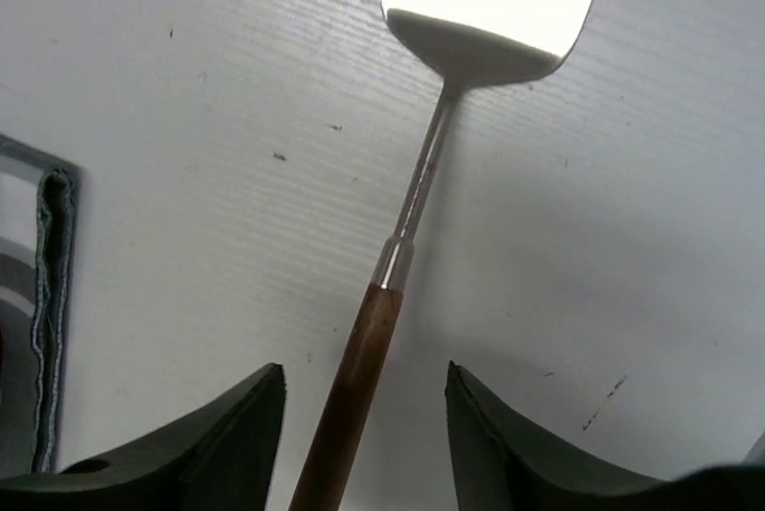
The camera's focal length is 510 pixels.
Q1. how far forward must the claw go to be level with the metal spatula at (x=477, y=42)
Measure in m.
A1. 0.077 m

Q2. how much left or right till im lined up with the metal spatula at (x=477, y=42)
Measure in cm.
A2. 3.3 cm right

